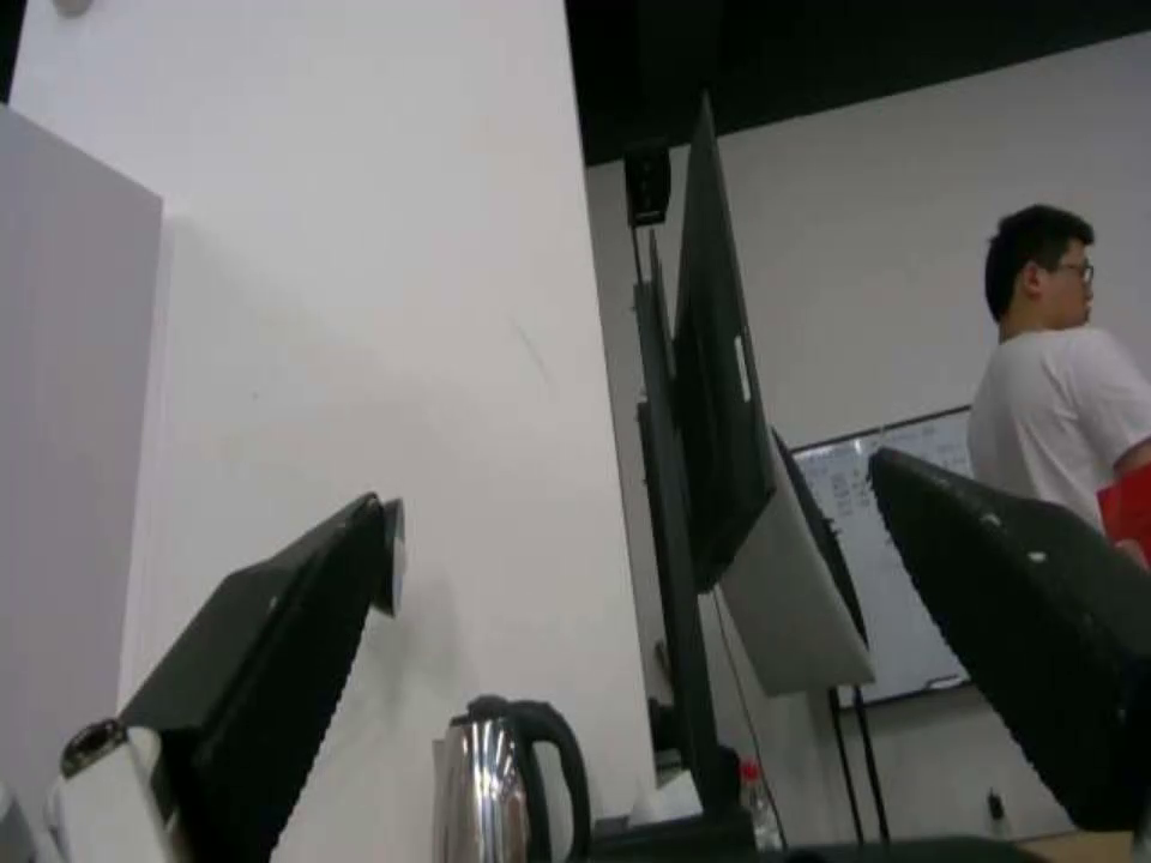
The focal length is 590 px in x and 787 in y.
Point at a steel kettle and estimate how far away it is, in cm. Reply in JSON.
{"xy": [489, 783], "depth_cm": 73.2}
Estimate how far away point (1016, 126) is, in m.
3.10
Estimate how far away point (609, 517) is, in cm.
91.3
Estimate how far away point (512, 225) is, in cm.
101.5
